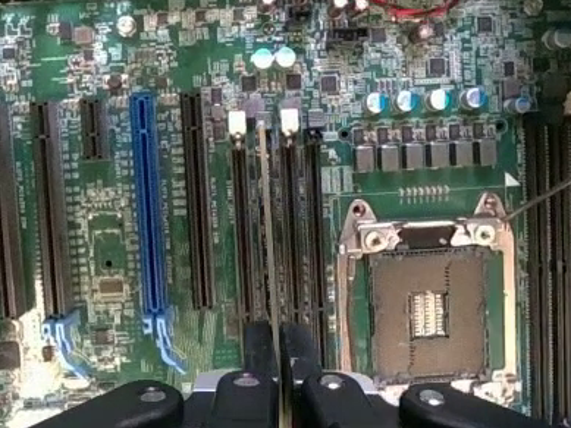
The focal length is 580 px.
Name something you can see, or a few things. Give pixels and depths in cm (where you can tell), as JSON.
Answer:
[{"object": "thin strip", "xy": [269, 246]}, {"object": "open processor socket", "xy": [429, 312], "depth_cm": 25.8}]

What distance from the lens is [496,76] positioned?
0.251 metres

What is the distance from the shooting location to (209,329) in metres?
0.251

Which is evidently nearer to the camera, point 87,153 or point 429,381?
point 87,153

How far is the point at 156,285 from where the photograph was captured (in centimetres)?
23.6

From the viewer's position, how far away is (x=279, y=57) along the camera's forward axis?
231mm

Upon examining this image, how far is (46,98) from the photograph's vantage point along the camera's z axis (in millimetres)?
232

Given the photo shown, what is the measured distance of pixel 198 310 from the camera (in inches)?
9.57

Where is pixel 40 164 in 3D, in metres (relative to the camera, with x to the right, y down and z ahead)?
(-0.100, -0.020, 0.226)

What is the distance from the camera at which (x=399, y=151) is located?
24.8cm

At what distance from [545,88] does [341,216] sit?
101mm

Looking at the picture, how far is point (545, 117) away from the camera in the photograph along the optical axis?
24.1 centimetres

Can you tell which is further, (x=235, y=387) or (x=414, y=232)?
(x=414, y=232)

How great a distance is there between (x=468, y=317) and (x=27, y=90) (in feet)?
0.698

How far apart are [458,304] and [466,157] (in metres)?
0.064

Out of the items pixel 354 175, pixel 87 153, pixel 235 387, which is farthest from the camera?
pixel 354 175

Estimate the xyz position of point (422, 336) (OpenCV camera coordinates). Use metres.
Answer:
(0.058, 0.053, 0.259)

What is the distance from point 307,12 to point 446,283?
129 mm
